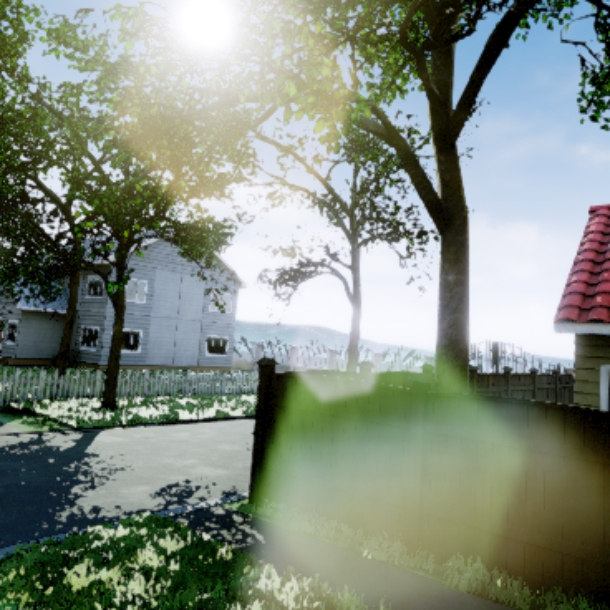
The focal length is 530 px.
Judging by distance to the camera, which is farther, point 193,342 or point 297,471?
point 193,342

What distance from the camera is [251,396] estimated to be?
23755 mm

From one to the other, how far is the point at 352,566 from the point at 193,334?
29776mm

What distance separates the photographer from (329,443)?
8.08 metres

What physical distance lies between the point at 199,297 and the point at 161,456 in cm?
2441

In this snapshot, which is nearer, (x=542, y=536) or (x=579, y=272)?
(x=542, y=536)

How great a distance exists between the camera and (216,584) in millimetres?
5930

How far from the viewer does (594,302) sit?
11020 mm

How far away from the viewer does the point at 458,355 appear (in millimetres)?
9875

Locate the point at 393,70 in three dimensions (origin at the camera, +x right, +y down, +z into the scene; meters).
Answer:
(2.46, -6.54, 14.43)

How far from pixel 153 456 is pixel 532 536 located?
8.19 meters

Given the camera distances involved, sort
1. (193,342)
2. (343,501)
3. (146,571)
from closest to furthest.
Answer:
(146,571), (343,501), (193,342)

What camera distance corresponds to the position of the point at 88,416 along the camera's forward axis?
1547cm

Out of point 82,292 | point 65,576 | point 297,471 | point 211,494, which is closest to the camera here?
point 65,576

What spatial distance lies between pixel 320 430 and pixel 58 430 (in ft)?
28.8

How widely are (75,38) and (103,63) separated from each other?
32.0 inches

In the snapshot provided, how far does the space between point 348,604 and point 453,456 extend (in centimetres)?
228

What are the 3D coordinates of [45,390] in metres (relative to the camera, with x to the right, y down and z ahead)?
(-9.44, 3.07, 19.53)

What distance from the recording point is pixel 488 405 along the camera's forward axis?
6600 mm

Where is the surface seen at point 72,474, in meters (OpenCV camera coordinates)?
(-4.26, 3.08, 9.88)

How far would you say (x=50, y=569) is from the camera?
5.90 meters

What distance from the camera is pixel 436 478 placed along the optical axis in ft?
22.8

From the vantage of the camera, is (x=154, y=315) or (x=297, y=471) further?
(x=154, y=315)
